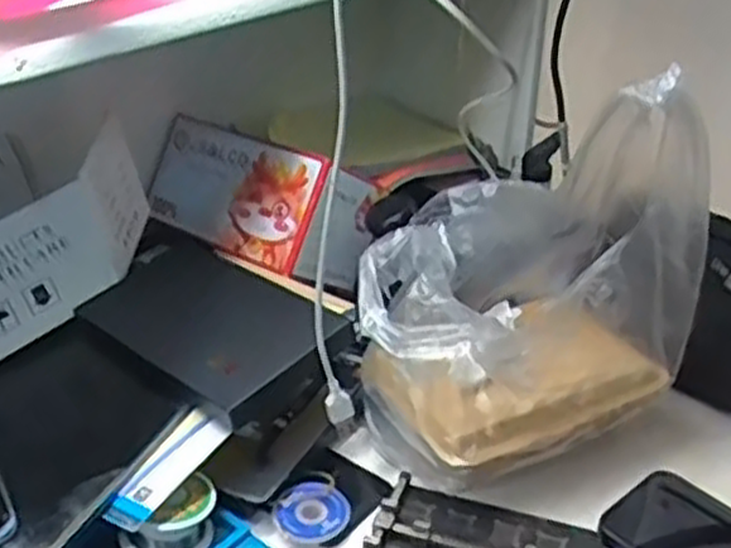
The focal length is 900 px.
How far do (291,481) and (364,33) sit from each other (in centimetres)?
52.0

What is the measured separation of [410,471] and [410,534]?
2.40 inches

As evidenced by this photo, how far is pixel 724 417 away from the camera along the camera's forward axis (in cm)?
64.6

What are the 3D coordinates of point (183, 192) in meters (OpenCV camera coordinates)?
(-0.154, -0.069, 0.764)

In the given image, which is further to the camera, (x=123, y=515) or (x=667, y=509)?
(x=667, y=509)

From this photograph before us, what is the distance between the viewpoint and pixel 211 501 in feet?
1.72

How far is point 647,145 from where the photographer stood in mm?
539

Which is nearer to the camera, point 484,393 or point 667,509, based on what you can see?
point 484,393

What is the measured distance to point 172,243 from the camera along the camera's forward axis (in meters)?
0.80

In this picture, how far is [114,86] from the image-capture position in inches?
27.30

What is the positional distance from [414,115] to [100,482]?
0.56 meters

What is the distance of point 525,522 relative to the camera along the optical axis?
1.798ft

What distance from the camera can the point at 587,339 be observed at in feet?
1.88

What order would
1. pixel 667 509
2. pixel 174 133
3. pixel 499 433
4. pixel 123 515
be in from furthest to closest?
pixel 667 509 > pixel 174 133 > pixel 499 433 > pixel 123 515

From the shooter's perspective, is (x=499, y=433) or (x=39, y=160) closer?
(x=499, y=433)

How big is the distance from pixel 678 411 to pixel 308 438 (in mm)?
274

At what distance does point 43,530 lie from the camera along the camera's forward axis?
1.574 ft

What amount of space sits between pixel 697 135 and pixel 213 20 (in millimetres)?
292

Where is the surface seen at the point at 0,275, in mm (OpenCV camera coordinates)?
(-236, 1, 583)

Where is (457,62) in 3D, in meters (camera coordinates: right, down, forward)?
(0.084, -0.193, 0.825)

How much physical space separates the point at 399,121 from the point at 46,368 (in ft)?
1.58

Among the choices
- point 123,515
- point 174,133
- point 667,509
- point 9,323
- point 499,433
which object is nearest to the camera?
point 123,515

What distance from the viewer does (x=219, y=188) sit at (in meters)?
0.74
